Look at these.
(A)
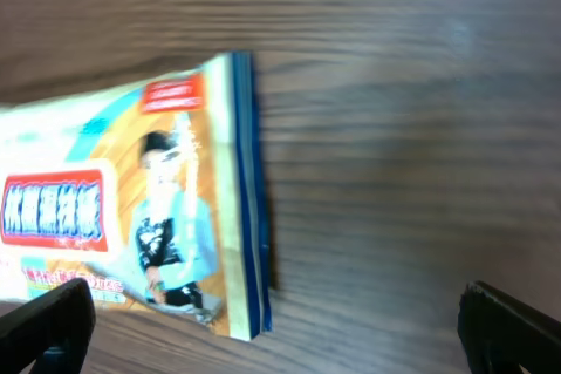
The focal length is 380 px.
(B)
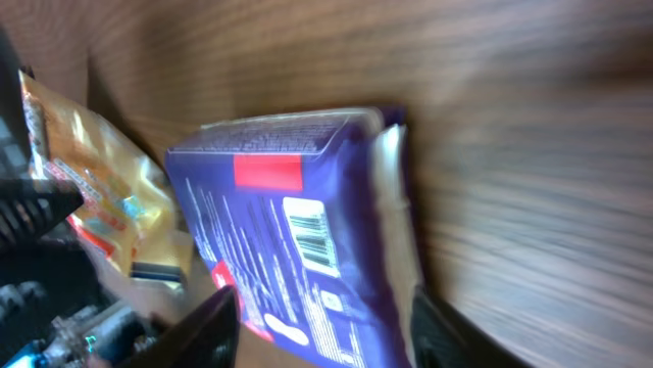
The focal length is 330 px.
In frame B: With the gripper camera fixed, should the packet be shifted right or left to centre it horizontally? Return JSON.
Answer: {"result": "right"}
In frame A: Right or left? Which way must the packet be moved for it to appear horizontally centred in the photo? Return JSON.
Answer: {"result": "right"}
